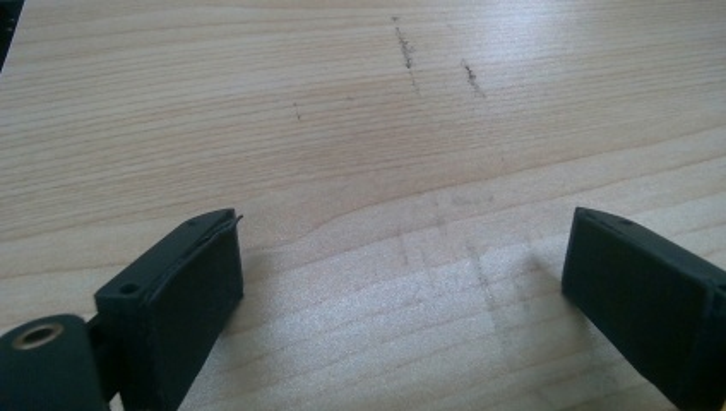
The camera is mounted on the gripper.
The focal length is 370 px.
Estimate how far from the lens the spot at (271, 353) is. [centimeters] Depth: 9.2cm.
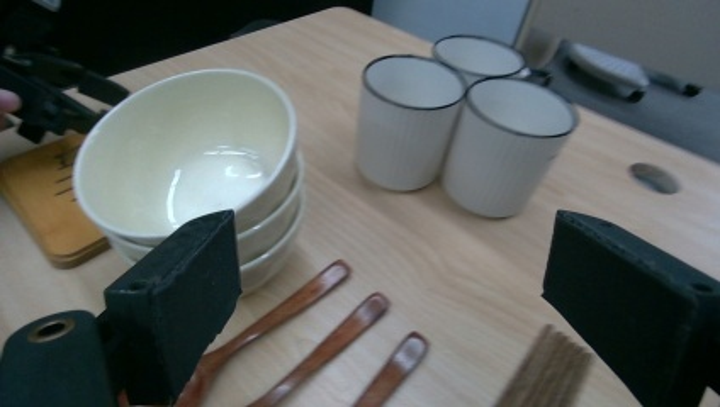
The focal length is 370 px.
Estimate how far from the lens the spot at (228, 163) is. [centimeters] Depth: 26.6cm.
